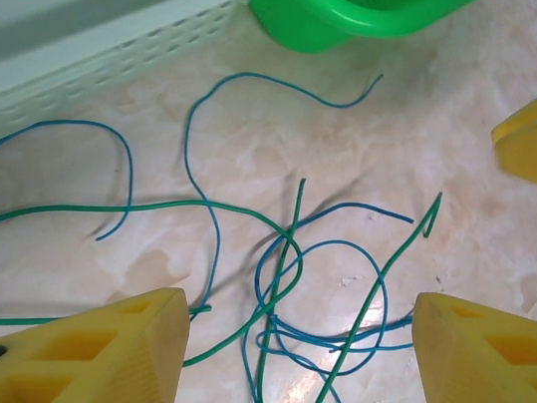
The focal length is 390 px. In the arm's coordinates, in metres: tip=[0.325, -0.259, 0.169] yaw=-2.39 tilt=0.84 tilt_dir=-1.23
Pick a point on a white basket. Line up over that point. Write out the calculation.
White basket: at (96, 3)
Where the gripper would land: (194, 295)
Offset right in the picture ≈ -0.077 m
Offset up in the picture ≈ 0.173 m
Picture right, in the arm's axes = (cos(yaw), sin(yaw)) = (cos(-2.39), sin(-2.39)) = (-0.731, -0.683)
Picture up, in the arm's axes = (-sin(yaw), cos(yaw)) = (0.683, -0.731)
Move = offset right · picture right + offset up · picture up = -0.077 · (-0.731, -0.683) + 0.173 · (0.683, -0.731) = (0.174, -0.074) m
New position = tip + move = (0.325, -0.259) + (0.174, -0.074) = (0.499, -0.333) m
Length of the move = √(0.174² + (-0.074)²) = 0.189 m
Already lined up (within 0.02 m)? 0.189 ≥ 0.02, so no
